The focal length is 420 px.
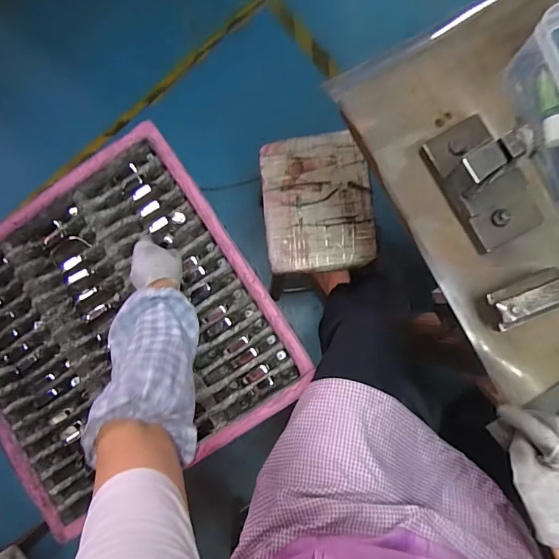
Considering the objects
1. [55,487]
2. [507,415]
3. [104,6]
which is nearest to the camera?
[507,415]

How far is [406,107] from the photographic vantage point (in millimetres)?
506

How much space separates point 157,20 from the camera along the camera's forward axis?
1.936 metres

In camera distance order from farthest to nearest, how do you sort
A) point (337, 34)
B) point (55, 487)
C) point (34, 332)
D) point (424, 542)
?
point (337, 34), point (34, 332), point (55, 487), point (424, 542)

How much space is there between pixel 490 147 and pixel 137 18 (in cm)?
193.5

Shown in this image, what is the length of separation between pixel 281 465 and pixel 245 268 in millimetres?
330

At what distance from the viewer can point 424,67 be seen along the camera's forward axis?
20.24 inches

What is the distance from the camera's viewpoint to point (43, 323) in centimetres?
73.8

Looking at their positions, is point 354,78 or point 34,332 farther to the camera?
point 34,332

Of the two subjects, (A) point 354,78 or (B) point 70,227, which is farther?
(B) point 70,227

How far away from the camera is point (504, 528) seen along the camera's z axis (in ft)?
1.900

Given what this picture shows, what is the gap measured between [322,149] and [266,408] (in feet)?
1.817

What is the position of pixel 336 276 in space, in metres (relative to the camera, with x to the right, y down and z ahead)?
(0.136, 0.000, 1.079)

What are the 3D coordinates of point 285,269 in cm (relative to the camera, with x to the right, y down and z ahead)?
(0.8, -1.6, 89.4)

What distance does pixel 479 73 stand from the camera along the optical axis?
508 millimetres

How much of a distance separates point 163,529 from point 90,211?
2.070ft

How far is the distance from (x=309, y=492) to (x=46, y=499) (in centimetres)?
47.9

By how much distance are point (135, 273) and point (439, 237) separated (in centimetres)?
43.1

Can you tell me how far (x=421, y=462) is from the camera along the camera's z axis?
0.604 meters

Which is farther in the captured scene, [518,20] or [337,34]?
[337,34]

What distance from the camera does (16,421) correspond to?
68.8 cm

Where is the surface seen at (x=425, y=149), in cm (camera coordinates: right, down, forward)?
(14.8, -13.2, 47.7)

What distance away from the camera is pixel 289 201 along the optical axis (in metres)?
0.908
